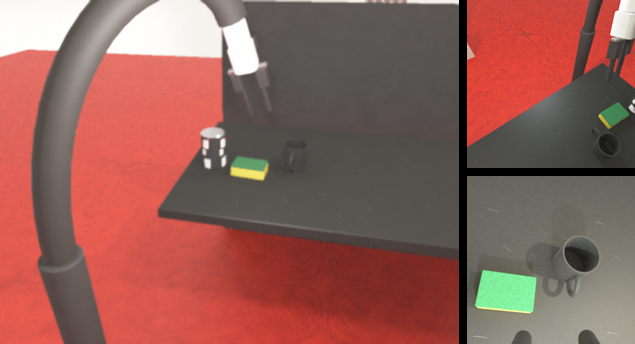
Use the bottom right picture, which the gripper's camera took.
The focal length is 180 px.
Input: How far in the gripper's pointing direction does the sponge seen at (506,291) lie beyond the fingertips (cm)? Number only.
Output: 18.2
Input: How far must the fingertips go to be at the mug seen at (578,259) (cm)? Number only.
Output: 28.4
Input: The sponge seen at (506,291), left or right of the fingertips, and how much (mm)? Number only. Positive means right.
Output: -80
